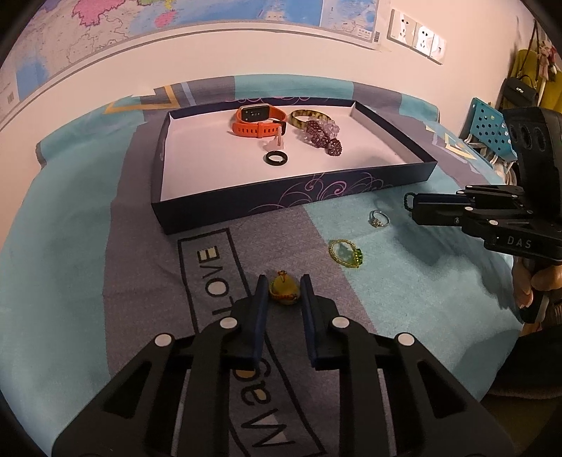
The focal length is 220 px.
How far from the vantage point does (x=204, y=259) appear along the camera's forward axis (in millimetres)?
137

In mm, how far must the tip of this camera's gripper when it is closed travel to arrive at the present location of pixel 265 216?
57

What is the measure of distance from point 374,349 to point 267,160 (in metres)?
0.185

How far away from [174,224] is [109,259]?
2.50 inches

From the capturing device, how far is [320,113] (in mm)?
292

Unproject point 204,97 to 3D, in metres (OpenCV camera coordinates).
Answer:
(-0.137, -0.224, 0.309)

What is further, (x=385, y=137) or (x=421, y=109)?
(x=421, y=109)

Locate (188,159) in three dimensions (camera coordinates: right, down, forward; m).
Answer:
(-0.099, -0.071, 0.204)

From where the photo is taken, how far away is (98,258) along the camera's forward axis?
0.122 m

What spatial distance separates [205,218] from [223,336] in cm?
9.6

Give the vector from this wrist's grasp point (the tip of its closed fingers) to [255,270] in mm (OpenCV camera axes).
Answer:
(-17, -7, 6)

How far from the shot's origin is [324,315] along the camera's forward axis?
8.5cm

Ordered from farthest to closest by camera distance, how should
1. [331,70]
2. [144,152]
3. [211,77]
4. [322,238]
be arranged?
[331,70], [211,77], [144,152], [322,238]

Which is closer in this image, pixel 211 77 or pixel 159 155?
pixel 159 155

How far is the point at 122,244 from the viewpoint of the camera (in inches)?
5.26

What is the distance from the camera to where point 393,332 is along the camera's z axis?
114mm

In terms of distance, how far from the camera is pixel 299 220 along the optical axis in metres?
0.167

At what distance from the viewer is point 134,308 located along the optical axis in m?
0.106

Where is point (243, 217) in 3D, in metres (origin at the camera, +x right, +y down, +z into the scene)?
(-0.030, -0.007, 0.163)

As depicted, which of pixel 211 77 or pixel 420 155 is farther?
pixel 211 77

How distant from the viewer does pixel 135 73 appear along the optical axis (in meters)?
0.232

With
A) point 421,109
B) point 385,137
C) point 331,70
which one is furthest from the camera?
point 421,109

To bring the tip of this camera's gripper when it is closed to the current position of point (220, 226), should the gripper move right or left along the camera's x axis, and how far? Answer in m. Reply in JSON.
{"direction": "left", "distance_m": 0.046}

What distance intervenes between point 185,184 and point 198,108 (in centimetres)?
13.6

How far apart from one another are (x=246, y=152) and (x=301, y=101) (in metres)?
0.146

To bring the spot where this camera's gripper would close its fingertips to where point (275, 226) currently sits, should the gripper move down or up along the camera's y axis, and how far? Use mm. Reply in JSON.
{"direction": "up", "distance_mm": 35}

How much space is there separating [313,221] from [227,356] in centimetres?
12.2
